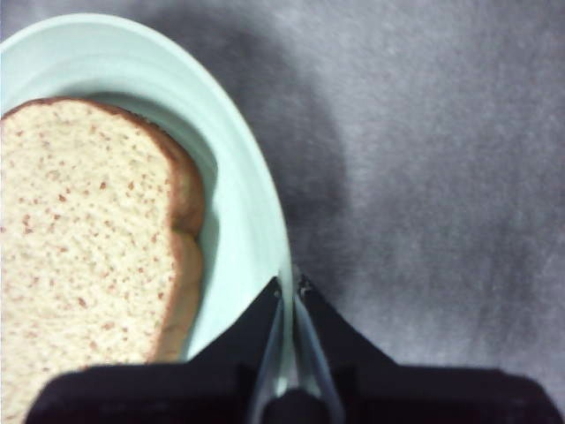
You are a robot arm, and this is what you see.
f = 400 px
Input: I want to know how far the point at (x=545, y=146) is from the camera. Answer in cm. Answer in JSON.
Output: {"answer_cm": 12.4}
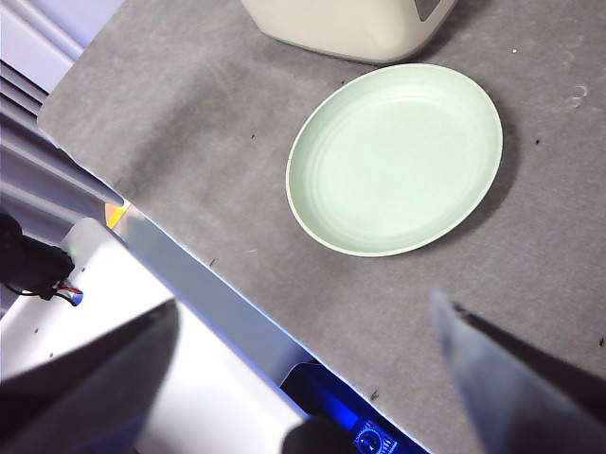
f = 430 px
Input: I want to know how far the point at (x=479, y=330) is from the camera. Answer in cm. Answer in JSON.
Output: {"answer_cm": 10.8}
